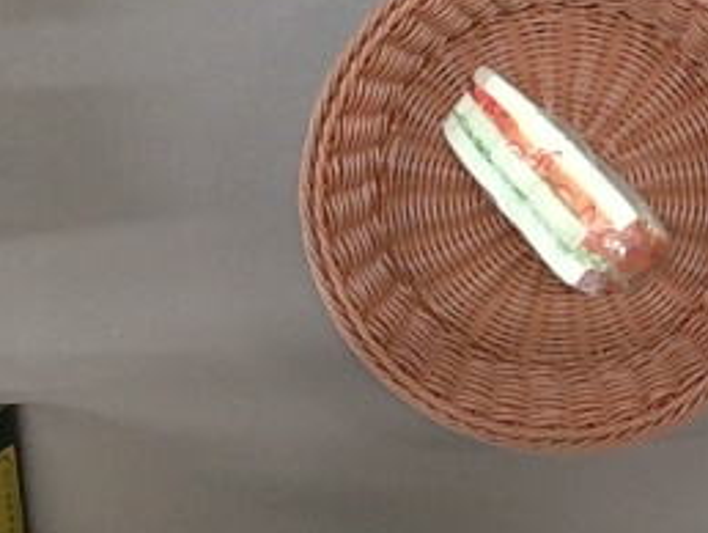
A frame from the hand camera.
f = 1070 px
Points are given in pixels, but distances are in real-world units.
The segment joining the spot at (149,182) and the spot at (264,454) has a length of 17.6 centimetres.
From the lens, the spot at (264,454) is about 67.0 centimetres away.
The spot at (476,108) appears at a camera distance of 56.9 centimetres.
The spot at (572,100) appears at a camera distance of 58.9 centimetres.
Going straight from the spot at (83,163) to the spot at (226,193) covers 8.4 centimetres.
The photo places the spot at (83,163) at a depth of 65.8 centimetres.
